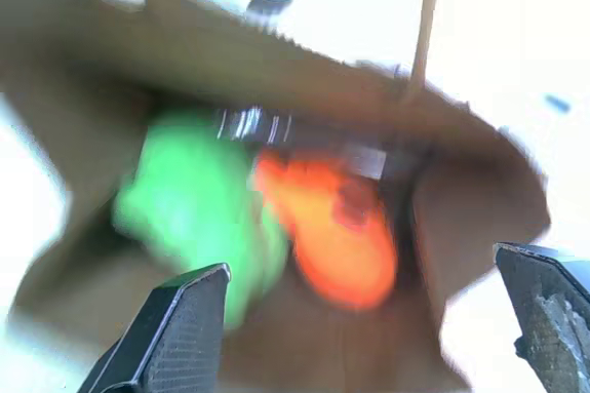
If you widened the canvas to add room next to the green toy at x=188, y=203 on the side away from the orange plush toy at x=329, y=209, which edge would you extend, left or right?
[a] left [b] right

a

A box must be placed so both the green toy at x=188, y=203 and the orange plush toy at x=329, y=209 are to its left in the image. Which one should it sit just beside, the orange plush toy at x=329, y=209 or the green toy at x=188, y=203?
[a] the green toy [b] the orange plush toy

b

